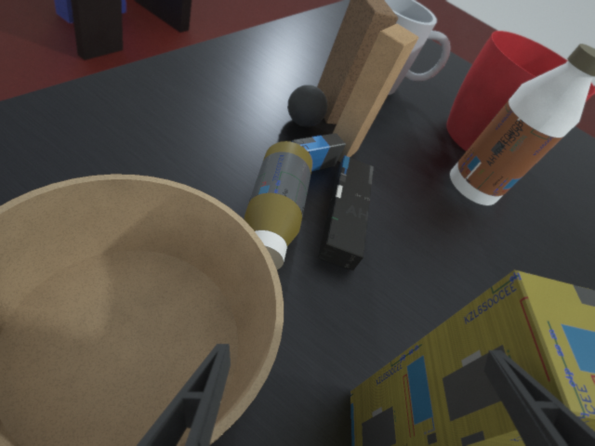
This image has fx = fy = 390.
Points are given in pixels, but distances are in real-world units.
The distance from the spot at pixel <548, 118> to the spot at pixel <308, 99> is 22.3 cm.
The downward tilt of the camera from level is 47°.
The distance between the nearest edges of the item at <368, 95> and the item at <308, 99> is 2.3 cm.
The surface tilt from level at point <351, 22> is 90°.
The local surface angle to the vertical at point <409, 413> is 0°.
